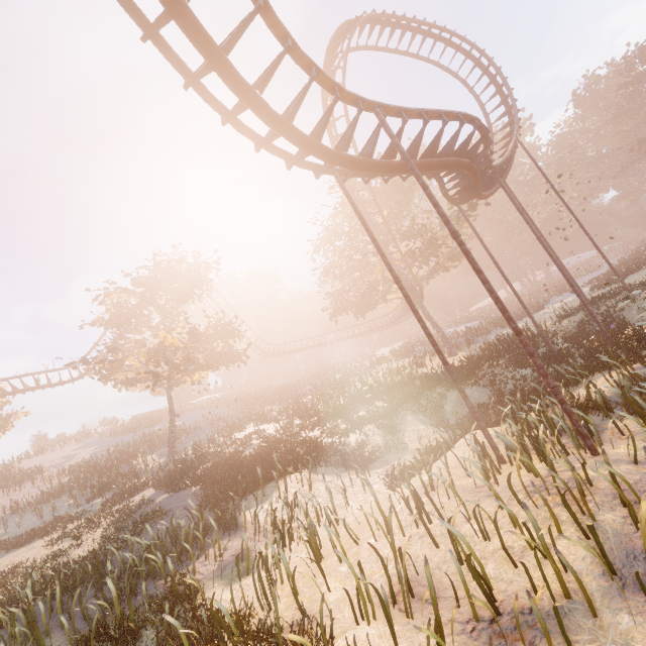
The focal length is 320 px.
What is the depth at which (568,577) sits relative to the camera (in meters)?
4.28

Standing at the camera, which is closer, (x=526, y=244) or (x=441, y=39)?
(x=441, y=39)

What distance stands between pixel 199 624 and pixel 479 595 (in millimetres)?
5475

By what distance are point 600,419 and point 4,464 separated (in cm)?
5770

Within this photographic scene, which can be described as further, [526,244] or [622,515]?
[526,244]

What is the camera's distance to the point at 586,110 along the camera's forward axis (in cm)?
6788

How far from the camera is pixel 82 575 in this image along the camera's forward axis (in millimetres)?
10461

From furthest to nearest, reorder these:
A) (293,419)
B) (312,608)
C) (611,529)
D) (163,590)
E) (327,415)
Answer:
(293,419), (327,415), (163,590), (312,608), (611,529)

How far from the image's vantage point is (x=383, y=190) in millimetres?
27766

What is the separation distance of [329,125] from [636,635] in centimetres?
2345

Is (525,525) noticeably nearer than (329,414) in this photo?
Yes

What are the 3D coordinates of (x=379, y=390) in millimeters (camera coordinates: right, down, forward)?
(4130, 4949, 23812)

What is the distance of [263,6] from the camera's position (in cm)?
612

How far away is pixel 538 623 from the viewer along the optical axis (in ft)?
11.7

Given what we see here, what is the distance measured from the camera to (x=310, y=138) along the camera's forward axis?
7.68 m

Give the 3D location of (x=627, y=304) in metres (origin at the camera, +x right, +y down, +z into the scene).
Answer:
(16.15, -0.99, 17.14)

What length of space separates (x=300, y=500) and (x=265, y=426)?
1720 cm

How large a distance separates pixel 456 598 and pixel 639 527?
9.03ft

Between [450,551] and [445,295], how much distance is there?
71.8 meters

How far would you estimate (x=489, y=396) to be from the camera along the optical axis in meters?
14.7

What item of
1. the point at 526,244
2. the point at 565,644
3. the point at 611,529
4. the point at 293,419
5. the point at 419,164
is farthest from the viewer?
the point at 526,244

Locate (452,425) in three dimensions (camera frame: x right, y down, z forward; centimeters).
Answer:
(575, 454, 1431)

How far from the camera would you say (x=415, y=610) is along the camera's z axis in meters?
4.75
